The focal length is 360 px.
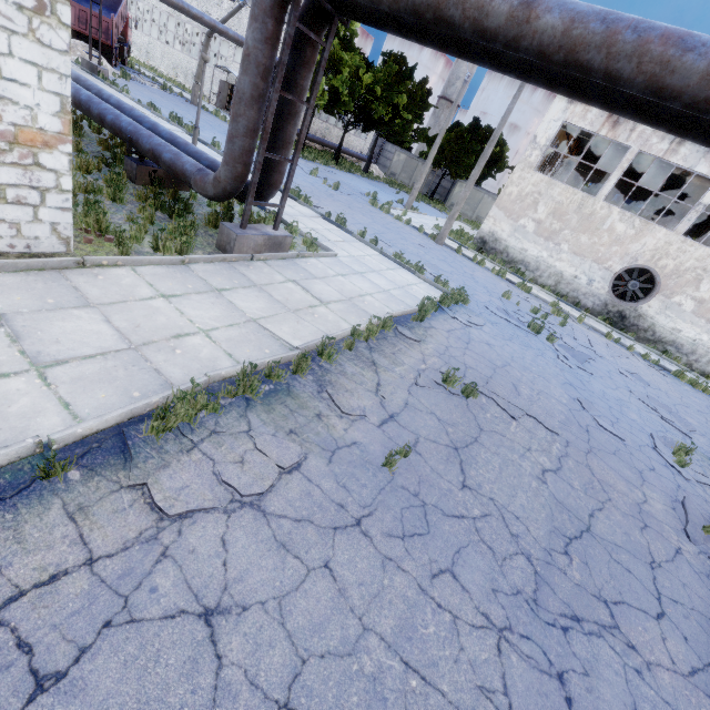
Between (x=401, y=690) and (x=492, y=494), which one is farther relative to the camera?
(x=492, y=494)

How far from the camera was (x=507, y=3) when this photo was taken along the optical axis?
4.25 m

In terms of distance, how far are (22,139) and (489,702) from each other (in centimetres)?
786

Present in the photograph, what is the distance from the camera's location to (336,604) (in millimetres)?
3062

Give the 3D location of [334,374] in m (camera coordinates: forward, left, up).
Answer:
(5.82, 0.34, -0.32)

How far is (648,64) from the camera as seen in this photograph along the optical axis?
3.77m

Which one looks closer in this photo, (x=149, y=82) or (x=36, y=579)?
(x=36, y=579)

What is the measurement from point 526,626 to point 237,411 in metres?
3.84

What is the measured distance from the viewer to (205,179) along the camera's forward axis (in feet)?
25.4

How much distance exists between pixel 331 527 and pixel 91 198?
8345 mm

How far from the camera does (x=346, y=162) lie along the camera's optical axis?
34906 millimetres

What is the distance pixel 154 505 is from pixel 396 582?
92.0 inches

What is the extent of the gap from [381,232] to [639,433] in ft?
40.5

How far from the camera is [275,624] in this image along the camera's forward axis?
2.78 meters

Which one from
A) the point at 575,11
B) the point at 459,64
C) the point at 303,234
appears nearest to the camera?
the point at 575,11

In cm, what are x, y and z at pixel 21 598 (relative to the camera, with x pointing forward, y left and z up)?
(234, 220, -161)

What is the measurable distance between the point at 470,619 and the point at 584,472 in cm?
430

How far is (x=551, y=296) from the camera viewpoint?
69.1 ft

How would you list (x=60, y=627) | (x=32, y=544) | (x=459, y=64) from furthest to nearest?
(x=459, y=64) > (x=32, y=544) > (x=60, y=627)

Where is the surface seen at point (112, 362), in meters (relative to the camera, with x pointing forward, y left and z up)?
(4.22, 2.88, -0.09)

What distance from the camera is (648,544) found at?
5.46m

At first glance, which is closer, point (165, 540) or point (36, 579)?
point (36, 579)

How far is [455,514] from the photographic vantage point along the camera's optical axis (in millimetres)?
4414
